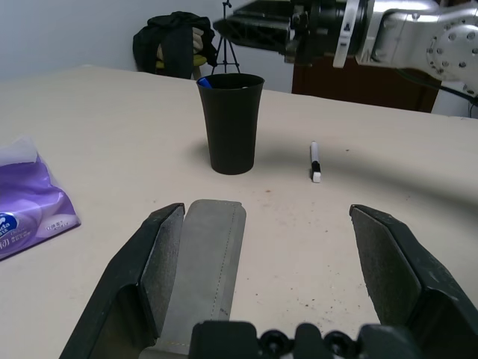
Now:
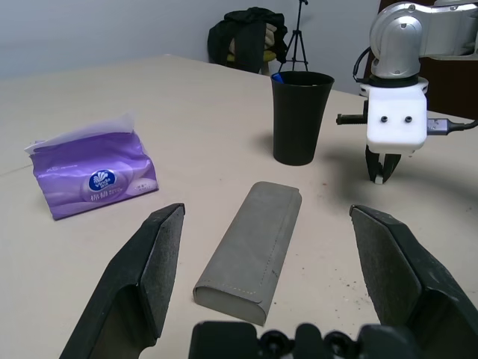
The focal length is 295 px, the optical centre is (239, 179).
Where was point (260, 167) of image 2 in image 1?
[198, 181]
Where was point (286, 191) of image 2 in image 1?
[227, 208]
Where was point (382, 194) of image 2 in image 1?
[324, 194]
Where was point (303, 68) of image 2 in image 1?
[235, 70]
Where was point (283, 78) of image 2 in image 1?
[210, 83]
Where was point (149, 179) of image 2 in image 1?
[65, 215]
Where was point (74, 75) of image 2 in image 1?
out of view
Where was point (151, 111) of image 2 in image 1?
[70, 130]
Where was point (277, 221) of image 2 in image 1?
[221, 245]
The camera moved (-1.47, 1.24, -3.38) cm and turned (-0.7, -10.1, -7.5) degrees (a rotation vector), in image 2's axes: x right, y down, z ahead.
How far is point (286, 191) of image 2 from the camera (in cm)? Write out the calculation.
In image 1: (227, 208)
Lens distortion: small
Corrected for the turn = (227, 208) rotated by (0.7, 10.1, 7.5) degrees = (276, 206)
Parallax in y = 206 - 191 = 15 px
Pixels from centre = 206 - 179 = 27 px
Depth = (focal length * move down - pixels from centre * move ahead) / parallax = (295 * 1.24 - 27 * (-3.38)) / 15 = (365.8 - (-91.26)) / 15 = 457.06 / 15 = 30.5 cm
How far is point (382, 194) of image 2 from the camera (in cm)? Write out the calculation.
In image 1: (324, 194)
Lens distortion: small
Corrected for the turn = (324, 194) rotated by (0.7, 10.1, 7.5) degrees = (381, 207)
Parallax in y = 207 - 194 = 13 px
Pixels from centre = 207 - 179 = 28 px
Depth = (focal length * move down - pixels from centre * move ahead) / parallax = (295 * 1.24 - 28 * (-3.38)) / 13 = (365.8 - (-94.64)) / 13 = 460.44 / 13 = 35.4 cm
